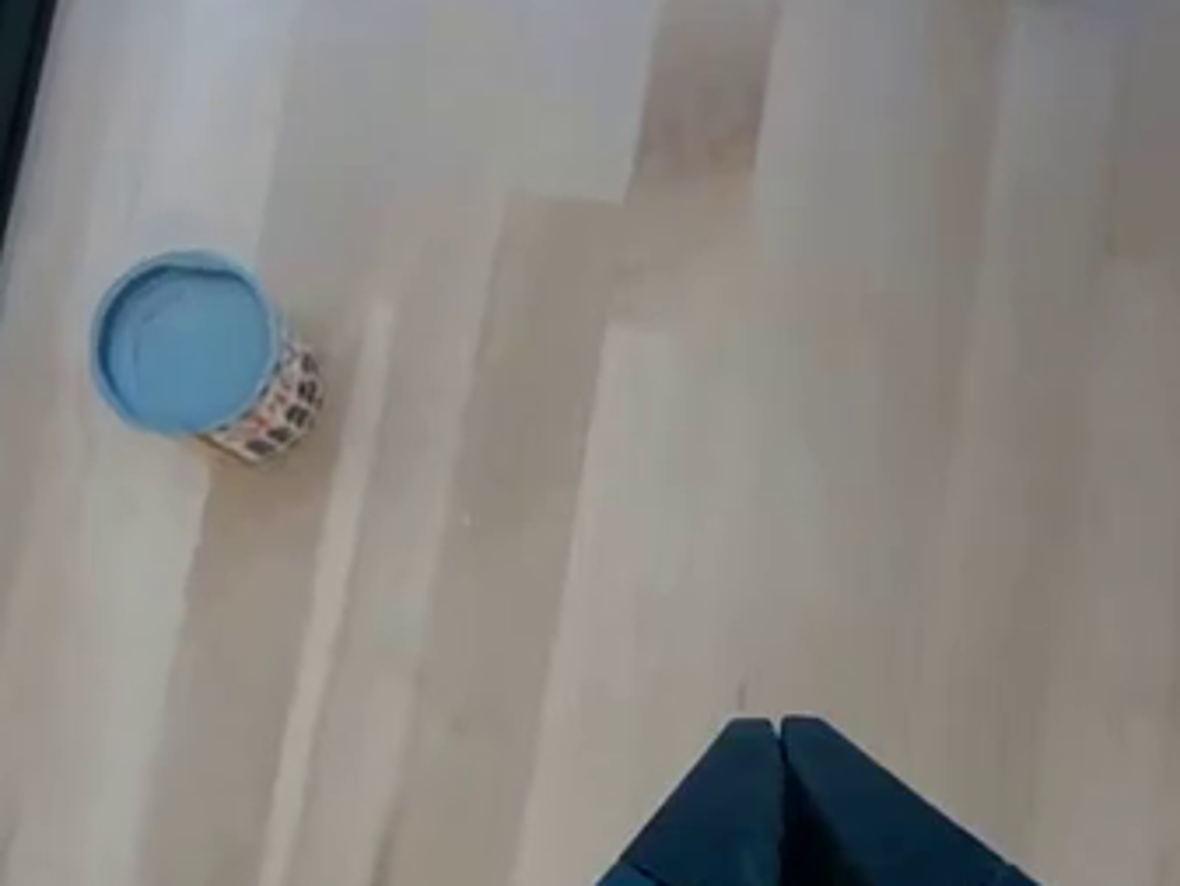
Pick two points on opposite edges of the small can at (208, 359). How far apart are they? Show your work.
Physical size ≈ 6.1 cm
Edge pixels: (185, 435), (237, 268)
Apparent size = √((237 − 185)² + (435 − 268)²) = 175 px
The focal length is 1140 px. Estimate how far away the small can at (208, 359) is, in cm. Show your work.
Distance = focal length × physical size / apparent size = 1140 × 6.1 / 175 = 39.7 cm
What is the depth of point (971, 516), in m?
0.439
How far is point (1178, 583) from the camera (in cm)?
43.6
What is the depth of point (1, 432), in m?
0.440
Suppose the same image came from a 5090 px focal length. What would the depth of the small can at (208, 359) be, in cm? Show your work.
Distance = focal length × physical size / apparent size = 5090 × 6.1 / 175 = 177.4 cm
